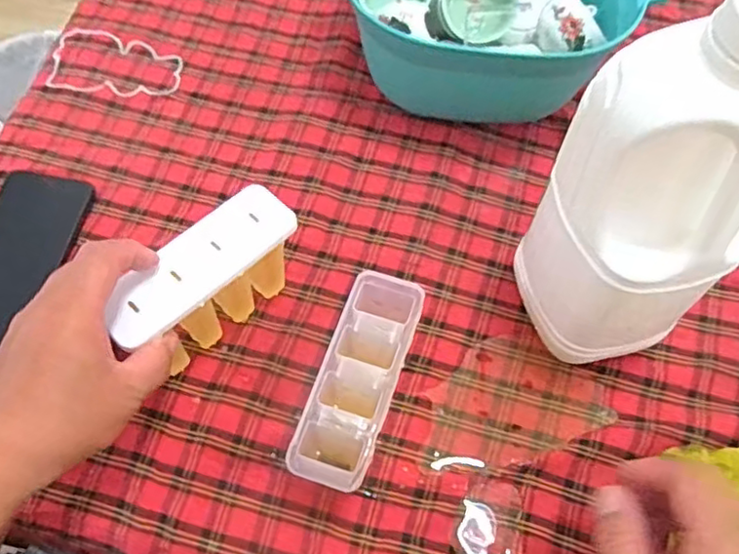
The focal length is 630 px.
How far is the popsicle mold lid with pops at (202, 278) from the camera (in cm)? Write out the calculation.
Edges: (116, 348), (295, 213)
True size: about 16.1 cm
Size in pixels = sqrt((295 - 116)^2 + (348 - 213)^2) = 224 px
Depth = focal length * true size / size in pixels = 630 * 16.1 / 224 = 45.3 cm
